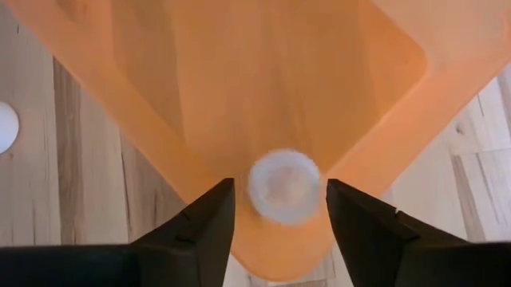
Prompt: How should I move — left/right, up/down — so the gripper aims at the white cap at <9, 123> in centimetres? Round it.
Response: Left by 18 centimetres; up by 1 centimetre.

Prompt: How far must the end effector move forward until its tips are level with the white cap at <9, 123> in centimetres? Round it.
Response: 7 centimetres.

